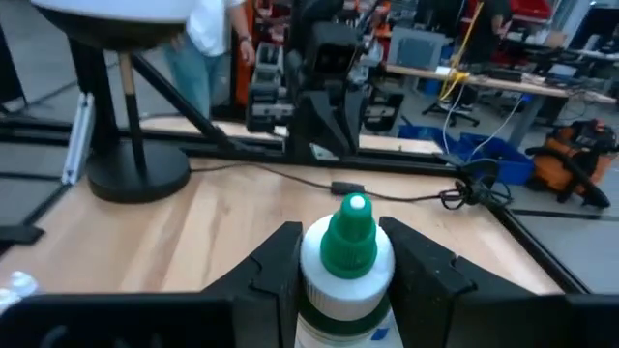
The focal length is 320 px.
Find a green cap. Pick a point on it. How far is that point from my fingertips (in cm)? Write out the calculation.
Where the fingertips would meet: pixel (341, 229), depth ~ 10.9 cm
Green cap: pixel (345, 273), depth ~ 8.2 cm
Forward = object depth - fingertip depth = 8.2 - 10.9 = -2.7 cm
Right of the fingertips ~ -0.2 cm
Down from the fingertips ~ 0.7 cm
Total distance = sqrt(forward**2 + right**2 + down**2) = sqrt((-2.7)**2 + (-0.2)**2 + 0.7**2) = 2.8 cm
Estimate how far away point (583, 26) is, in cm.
347.5
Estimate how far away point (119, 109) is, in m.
0.56
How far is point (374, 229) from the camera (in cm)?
8.1
